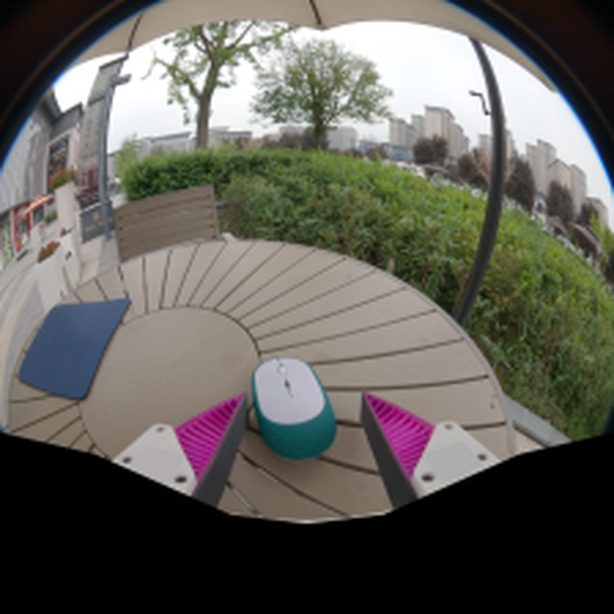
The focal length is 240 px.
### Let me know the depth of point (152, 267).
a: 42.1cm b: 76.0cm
a

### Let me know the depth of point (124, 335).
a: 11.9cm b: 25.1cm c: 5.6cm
b

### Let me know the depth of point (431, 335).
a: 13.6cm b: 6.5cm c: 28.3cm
c

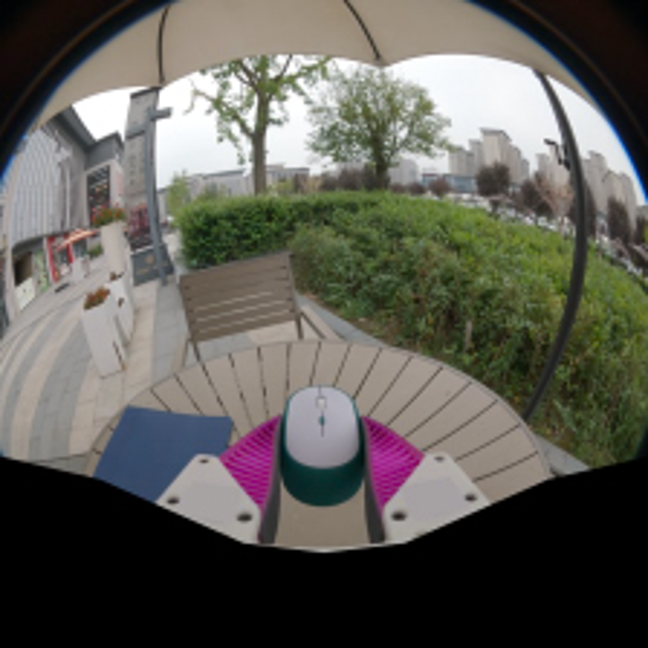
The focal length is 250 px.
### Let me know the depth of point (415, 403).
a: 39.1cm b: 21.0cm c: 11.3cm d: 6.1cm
a

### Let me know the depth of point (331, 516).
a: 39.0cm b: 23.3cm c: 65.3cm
b

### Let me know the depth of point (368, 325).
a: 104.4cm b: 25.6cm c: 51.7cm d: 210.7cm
d

